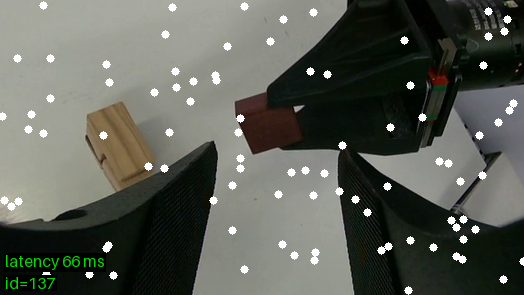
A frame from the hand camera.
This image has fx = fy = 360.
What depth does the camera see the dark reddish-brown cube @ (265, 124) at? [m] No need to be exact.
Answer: Maybe 0.19 m.
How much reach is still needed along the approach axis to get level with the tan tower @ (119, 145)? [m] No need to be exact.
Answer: Approximately 0.07 m.
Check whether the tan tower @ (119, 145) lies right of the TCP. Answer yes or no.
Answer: No
